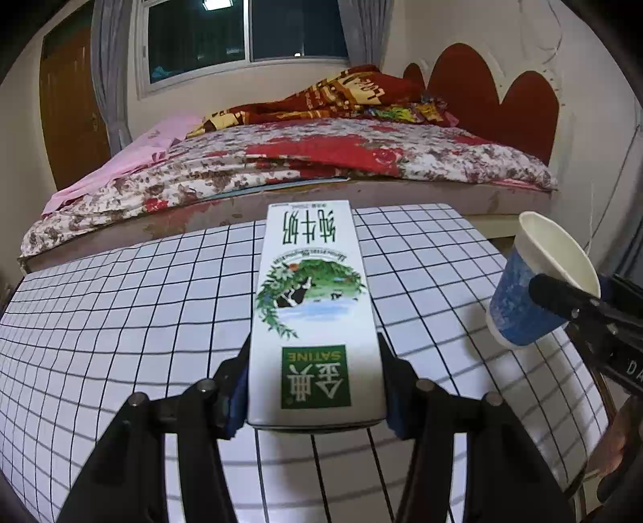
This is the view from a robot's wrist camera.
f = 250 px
> Give the depth of the surface at [246, 380] relative to the camera. Roughly is fine. Answer in a sentence.
From the lens, the surface at [246, 380] is about 86 millimeters away.
> Compare the depth of the surface at [149, 110] and the surface at [281, 331]. Which is farther? Answer in a sentence.
Of the pair the surface at [149, 110] and the surface at [281, 331], the one farther out is the surface at [149, 110].
> Distance of the surface at [440, 189] from the lens? Roughly is fine. Answer in a sentence.
In camera coordinates, the surface at [440, 189] has a depth of 501 millimeters.
> How far is the surface at [195, 404] from where the picture was taken? Roughly is fine. Answer in a sentence.
The surface at [195, 404] lies at roughly 65 millimeters from the camera.
> How far is the surface at [296, 168] from where the picture was taken? Roughly is fine. Answer in a sentence.
The camera depth at the surface at [296, 168] is 443 millimeters.
> How far into the scene is the surface at [334, 419], counting from the camera? Roughly is fine. Answer in a sentence.
The estimated depth of the surface at [334, 419] from the camera is 76 millimeters.
> Estimate the real-world distance between the surface at [246, 380] and the surface at [149, 110]. Roughly is fine. Answer in a sentence.
The vector from the surface at [246, 380] to the surface at [149, 110] has a length of 2076 millimeters.
